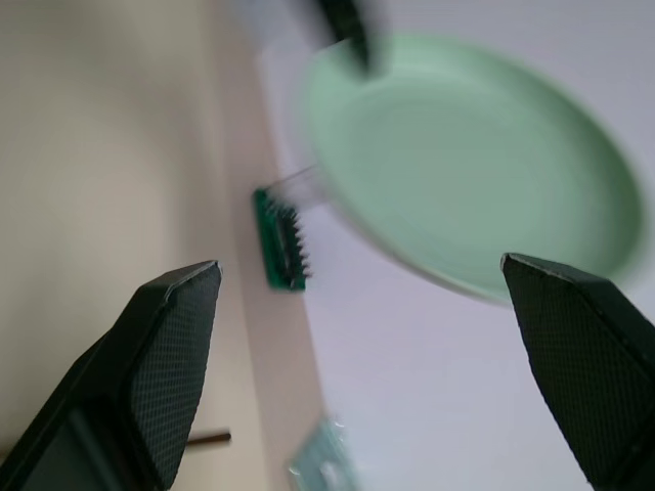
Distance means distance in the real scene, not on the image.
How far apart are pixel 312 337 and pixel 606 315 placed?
23.62 inches

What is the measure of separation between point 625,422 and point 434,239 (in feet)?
0.413

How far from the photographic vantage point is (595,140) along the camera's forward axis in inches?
9.04

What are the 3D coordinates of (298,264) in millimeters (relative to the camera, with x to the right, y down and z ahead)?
(-37, 32, 619)

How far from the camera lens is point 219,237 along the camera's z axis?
468 mm

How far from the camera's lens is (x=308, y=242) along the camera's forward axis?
0.677 m

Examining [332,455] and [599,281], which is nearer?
[599,281]

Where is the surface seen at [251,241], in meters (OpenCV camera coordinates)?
(-0.096, -0.002, 0.544)

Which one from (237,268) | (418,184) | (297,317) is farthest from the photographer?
(297,317)

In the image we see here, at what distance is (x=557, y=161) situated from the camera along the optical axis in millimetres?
231

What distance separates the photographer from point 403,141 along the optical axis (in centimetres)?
22.0

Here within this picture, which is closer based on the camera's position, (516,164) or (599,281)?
(599,281)

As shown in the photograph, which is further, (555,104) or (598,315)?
(555,104)

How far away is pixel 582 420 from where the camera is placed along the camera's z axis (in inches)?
2.73

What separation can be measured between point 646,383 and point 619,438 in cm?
1.1

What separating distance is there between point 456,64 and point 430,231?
0.128 metres

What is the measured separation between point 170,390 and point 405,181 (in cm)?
16.0

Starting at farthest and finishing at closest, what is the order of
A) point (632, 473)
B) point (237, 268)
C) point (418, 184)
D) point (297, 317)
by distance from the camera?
point (297, 317) > point (237, 268) > point (418, 184) > point (632, 473)

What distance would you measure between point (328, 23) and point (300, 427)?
18.64 inches

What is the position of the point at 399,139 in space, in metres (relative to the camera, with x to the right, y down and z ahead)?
(0.042, -0.057, 0.220)

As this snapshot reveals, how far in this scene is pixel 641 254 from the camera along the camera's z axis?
181 mm

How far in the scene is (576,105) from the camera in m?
0.237

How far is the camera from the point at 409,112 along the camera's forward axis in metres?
0.234
